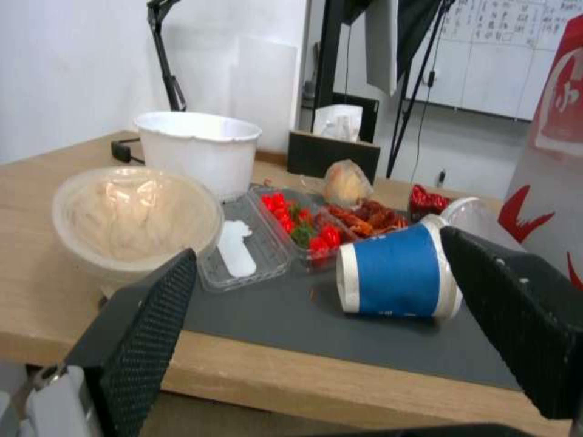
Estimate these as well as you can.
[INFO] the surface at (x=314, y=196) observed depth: 24 in
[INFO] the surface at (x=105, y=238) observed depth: 12 in
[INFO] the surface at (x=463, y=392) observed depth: 10 in
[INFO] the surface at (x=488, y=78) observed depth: 93 in
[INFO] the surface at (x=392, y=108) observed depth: 104 in
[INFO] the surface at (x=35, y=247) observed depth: 13 in
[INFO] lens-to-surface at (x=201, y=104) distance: 31 in
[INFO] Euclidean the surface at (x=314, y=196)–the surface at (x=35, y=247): 17 in
